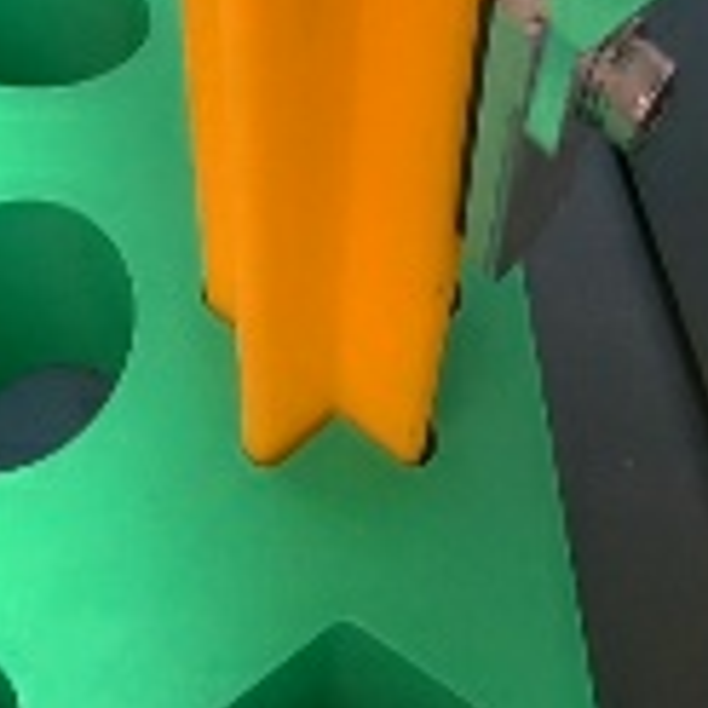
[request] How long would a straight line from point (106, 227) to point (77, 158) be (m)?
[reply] 0.017 meters
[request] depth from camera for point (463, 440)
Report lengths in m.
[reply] 0.171 meters
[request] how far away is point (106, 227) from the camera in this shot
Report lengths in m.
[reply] 0.189 meters
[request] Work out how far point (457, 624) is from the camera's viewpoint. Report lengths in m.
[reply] 0.155 meters
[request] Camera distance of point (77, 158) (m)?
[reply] 0.197 meters
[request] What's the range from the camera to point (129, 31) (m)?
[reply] 0.226 meters
